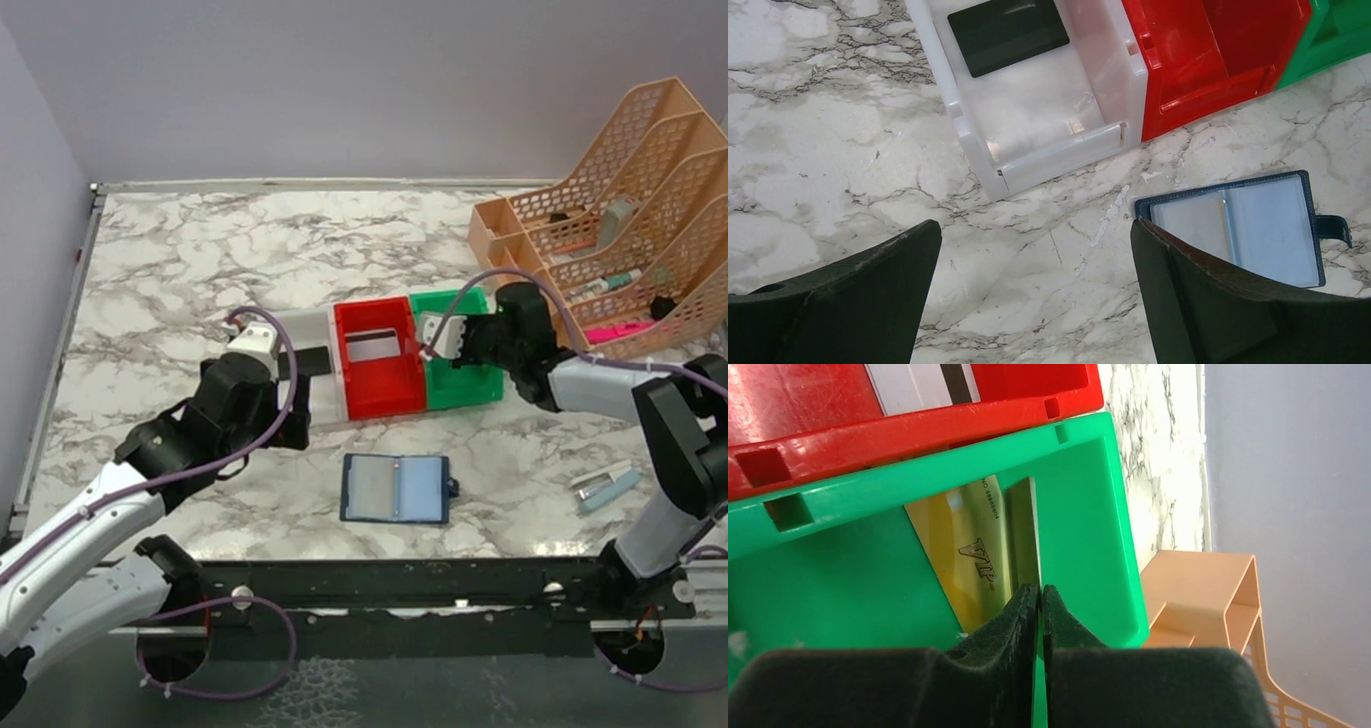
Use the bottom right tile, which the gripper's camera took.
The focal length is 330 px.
Looking at this photo, what's the depth of the red bin near (880, 435) in mm? A rough figure will do. Answer in JSON.
Answer:
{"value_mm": 83}
What's the remaining forward stroke to the green bin near (1084, 516) in mm? A rough figure will do. Answer in JSON.
Answer:
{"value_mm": 37}
How far must the arm move sideways so the gripper is aligned with the red bin near (880, 435) in mm? A rough figure will do. Answer in JSON. Positive means right.
Answer:
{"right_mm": -38}
